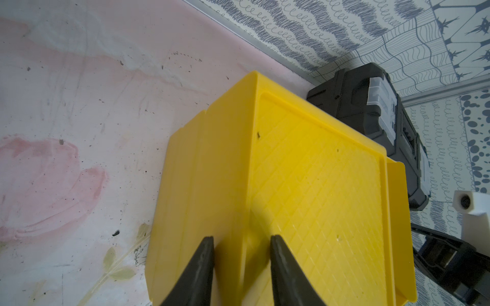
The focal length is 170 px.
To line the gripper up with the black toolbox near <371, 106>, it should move 0.25 m right and 0.01 m up.
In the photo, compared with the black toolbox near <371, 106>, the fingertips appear lower.
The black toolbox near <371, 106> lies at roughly 0.33 m from the camera.
